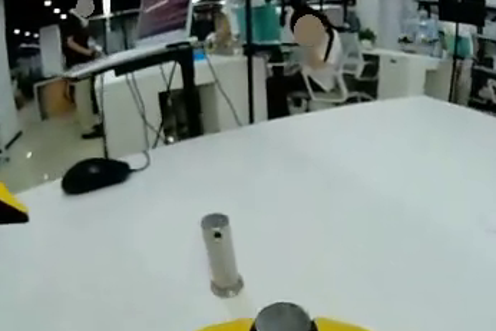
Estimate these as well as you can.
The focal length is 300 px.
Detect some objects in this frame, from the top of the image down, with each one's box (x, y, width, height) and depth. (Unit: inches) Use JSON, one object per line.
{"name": "green potted plant", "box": [358, 27, 18, 22], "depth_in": 146.7}
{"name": "black computer mouse", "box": [62, 158, 70, 37], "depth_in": 14.5}

